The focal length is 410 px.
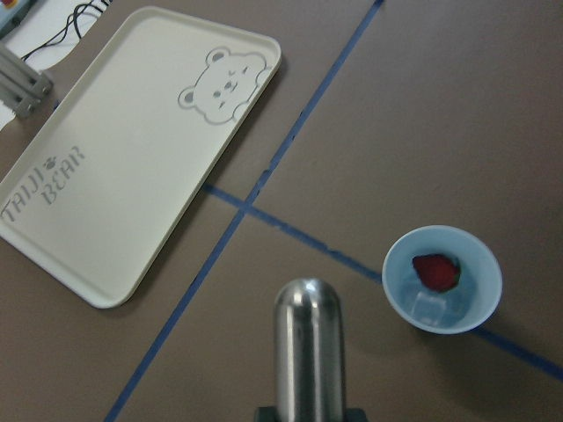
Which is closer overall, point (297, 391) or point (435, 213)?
point (297, 391)

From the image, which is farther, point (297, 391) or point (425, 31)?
point (425, 31)

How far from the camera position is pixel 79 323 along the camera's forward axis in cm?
44.9

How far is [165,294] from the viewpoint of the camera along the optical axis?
1.406 feet

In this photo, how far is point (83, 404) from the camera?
1.381ft

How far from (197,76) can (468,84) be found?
30.4 cm

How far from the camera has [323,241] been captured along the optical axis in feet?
1.30

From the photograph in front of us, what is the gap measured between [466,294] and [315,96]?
9.80 inches

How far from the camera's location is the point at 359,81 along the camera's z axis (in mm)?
432

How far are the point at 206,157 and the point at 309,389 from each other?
371 mm

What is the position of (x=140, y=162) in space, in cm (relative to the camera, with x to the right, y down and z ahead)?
(-16.8, -6.1, 48.6)

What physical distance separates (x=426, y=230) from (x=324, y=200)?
10.6 centimetres

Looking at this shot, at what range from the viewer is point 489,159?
0.37 m

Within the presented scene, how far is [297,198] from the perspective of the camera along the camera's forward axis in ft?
1.36

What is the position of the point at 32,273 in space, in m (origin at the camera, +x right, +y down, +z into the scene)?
(-0.298, 0.072, 0.487)

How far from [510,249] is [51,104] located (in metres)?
0.58

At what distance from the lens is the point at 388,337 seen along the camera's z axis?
35.5cm

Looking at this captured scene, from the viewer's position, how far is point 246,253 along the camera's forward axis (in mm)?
415

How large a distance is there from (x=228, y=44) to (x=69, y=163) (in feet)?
0.82

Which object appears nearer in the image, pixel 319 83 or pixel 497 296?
pixel 497 296

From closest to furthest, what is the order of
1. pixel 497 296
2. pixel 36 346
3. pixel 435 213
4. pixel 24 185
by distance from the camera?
pixel 497 296 → pixel 435 213 → pixel 36 346 → pixel 24 185

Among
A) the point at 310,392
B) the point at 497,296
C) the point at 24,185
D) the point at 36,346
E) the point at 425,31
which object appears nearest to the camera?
the point at 310,392

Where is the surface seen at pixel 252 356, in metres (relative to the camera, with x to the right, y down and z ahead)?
(-0.027, 0.134, 0.384)
